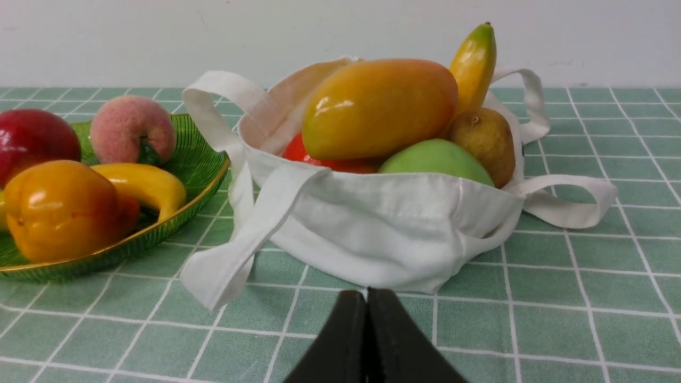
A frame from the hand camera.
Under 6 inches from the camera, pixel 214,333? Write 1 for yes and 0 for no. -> 0
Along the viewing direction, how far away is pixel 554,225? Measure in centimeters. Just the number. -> 37.5
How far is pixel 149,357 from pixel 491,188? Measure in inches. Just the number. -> 8.7
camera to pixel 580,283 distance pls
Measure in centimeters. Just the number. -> 32.4
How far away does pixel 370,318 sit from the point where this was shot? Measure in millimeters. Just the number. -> 99
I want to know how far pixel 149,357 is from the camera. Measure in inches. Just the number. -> 11.2
